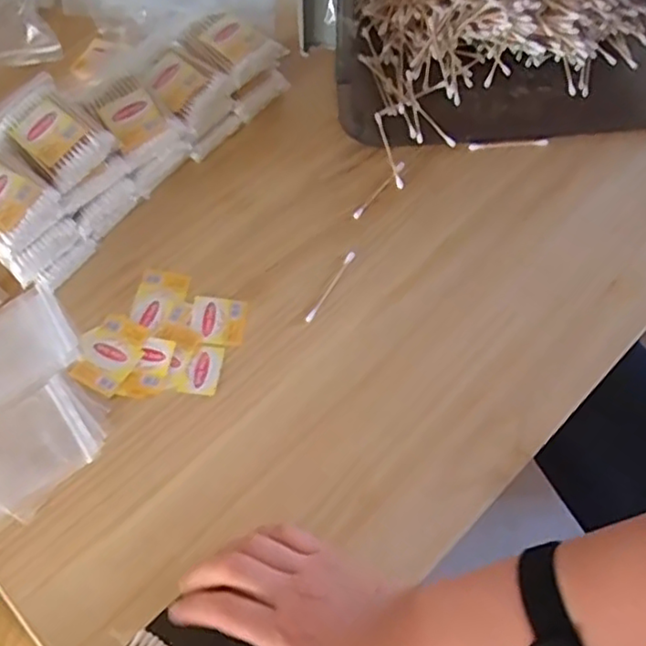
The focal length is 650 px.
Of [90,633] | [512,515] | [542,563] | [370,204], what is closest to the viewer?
[542,563]

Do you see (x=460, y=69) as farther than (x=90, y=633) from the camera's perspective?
Yes

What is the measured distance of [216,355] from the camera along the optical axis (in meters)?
0.494

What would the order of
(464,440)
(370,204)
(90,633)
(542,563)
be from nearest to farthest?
(542,563) → (90,633) → (464,440) → (370,204)

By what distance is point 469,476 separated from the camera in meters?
0.463

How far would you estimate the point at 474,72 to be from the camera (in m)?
0.597

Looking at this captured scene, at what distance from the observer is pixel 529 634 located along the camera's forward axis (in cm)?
32.6

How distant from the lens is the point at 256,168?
22.46 inches

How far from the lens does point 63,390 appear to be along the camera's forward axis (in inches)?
18.63

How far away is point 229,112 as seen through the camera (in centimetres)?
55.4

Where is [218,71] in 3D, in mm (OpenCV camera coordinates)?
(-85, -204, 526)

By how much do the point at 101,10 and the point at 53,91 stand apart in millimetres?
159

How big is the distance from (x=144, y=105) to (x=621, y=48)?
442 mm

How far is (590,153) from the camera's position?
0.554 m

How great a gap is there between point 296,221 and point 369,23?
0.220 metres

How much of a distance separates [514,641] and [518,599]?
21 millimetres

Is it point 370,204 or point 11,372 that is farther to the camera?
point 370,204

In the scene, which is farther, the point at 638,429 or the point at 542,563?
the point at 638,429

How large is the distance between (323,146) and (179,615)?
0.394 m

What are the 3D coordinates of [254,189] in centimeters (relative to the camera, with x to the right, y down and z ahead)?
(-5.9, -11.5, 56.0)

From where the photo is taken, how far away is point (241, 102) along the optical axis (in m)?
0.555

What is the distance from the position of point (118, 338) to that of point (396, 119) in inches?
11.88

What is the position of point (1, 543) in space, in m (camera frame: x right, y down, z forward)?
(-0.217, 0.148, 0.437)
